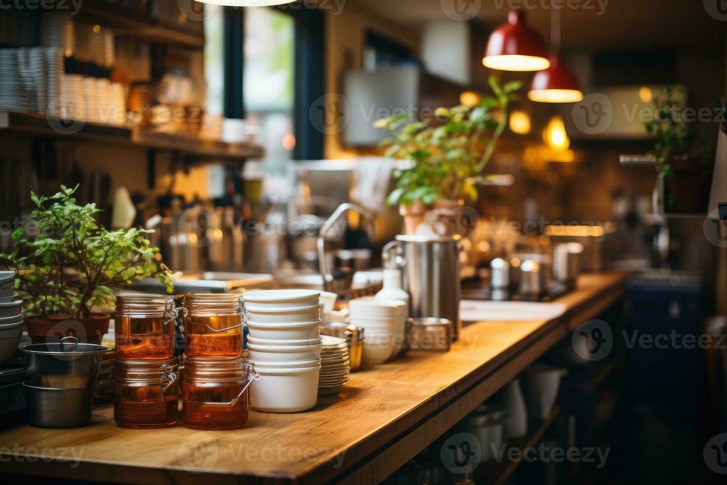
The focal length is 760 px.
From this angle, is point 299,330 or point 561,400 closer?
point 299,330

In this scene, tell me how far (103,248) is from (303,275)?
2.33 m

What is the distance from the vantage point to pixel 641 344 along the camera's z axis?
6234 mm

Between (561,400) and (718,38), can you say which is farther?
(718,38)

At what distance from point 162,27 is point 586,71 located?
569 centimetres

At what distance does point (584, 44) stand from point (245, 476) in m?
7.24

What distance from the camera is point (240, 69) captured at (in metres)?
4.93

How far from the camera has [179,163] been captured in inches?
163

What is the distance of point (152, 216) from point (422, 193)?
58.2 inches

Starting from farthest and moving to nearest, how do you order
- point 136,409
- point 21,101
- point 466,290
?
point 466,290 > point 21,101 > point 136,409

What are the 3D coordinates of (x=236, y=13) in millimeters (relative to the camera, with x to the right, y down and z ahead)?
(-815, -1469, 4883)

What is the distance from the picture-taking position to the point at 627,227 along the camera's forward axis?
8414 mm

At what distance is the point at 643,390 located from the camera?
6137mm

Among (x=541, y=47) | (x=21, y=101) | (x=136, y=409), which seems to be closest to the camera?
(x=136, y=409)

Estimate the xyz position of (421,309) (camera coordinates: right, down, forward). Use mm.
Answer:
(205, 234, 2678)

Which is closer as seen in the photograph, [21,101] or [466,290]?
[21,101]

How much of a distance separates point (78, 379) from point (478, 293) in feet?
9.24

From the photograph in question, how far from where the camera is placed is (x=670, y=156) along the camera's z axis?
2711mm

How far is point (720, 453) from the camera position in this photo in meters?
4.47

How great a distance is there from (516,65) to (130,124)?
6.13ft

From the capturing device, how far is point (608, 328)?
5879mm

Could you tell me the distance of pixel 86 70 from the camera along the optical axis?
3199 millimetres

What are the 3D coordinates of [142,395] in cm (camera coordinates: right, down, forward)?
(-45, 31, 156)
